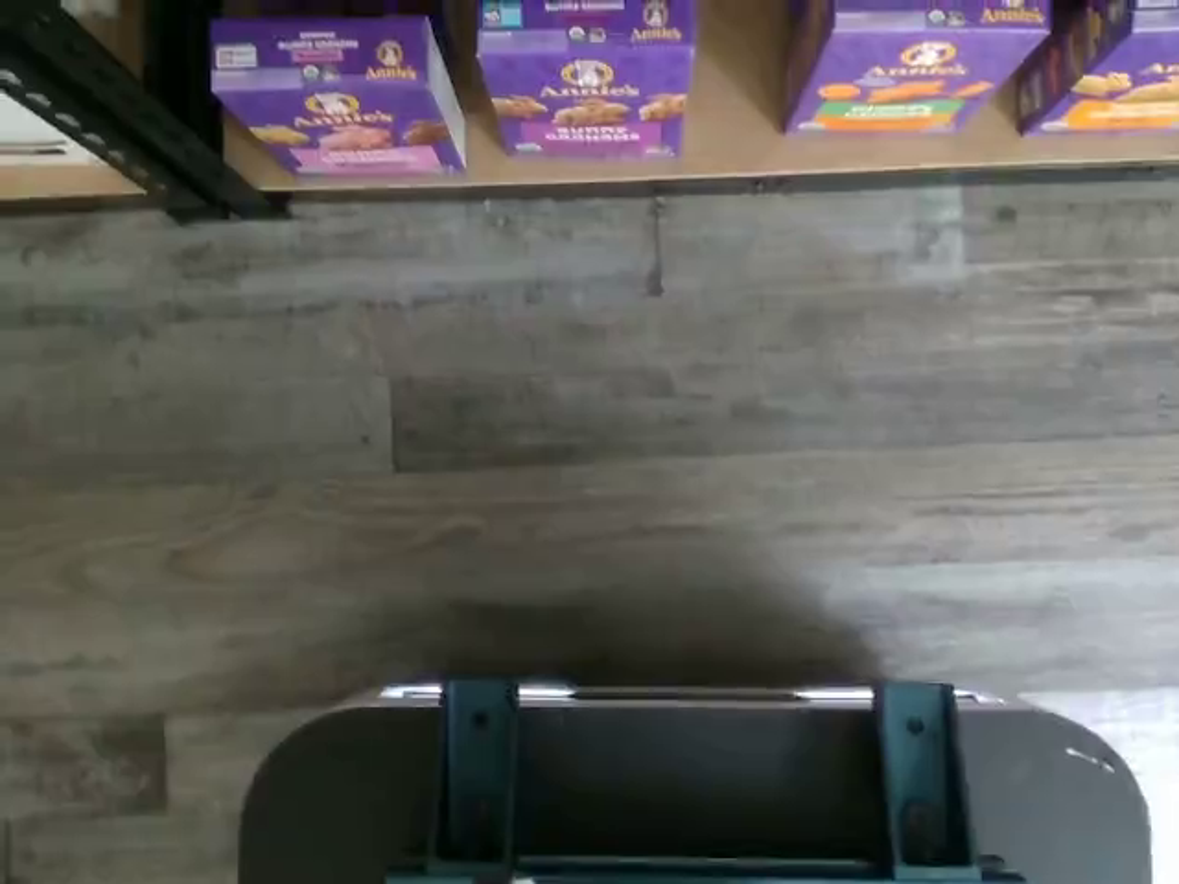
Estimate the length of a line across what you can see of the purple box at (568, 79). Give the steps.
Real size ≈ 13.7 cm
Endpoints: (485, 79), (689, 79)
Size in the image = 689 − 485 = 204 px
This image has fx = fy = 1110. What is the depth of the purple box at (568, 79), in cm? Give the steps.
Distance from the camera = focal length × real size ÷ size in the image = 1110 × 13.7 ÷ 204 = 74.5 cm
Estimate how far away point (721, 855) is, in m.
0.610
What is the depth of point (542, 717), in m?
0.619
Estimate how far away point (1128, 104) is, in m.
0.829
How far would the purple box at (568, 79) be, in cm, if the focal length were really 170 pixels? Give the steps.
Distance from the camera = focal length × real size ÷ size in the image = 170 × 13.7 ÷ 204 = 11.4 cm
